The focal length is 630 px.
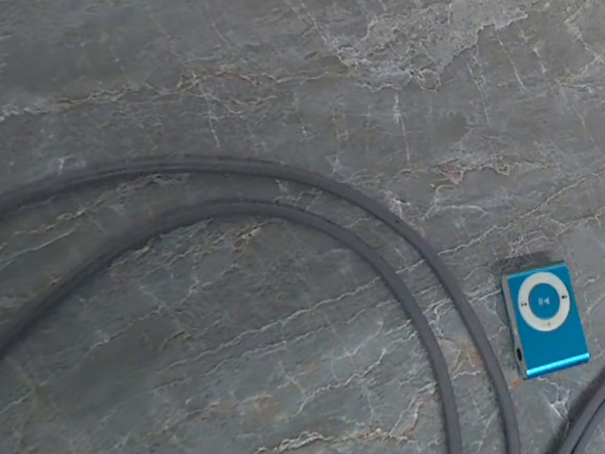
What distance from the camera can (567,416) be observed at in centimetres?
24.8

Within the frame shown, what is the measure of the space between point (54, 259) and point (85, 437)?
56 mm

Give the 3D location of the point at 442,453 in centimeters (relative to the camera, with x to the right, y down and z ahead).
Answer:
(5.3, 8.0, 24.4)

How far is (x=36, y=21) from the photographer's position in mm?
280

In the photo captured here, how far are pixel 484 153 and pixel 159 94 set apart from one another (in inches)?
5.18

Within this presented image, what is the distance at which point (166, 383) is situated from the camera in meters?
0.249

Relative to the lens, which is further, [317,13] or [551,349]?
[317,13]

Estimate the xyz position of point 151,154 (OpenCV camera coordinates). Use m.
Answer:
(-0.051, -0.027, 0.270)

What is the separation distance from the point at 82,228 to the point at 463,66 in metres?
0.160

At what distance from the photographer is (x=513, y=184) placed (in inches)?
10.70

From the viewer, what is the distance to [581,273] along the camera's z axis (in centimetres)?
26.3

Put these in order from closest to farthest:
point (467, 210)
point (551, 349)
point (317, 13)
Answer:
point (551, 349) < point (467, 210) < point (317, 13)

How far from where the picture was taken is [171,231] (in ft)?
0.858

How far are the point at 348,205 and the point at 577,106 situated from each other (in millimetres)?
121

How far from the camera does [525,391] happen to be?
250 mm

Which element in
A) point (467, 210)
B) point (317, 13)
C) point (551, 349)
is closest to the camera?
point (551, 349)

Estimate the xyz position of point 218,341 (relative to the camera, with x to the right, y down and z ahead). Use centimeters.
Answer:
(-2.5, 3.7, 25.3)

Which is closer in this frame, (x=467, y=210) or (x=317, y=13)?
(x=467, y=210)

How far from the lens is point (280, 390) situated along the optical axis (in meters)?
0.249

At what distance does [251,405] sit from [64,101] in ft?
0.409

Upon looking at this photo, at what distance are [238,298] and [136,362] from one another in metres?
0.035

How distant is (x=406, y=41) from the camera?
0.287 m
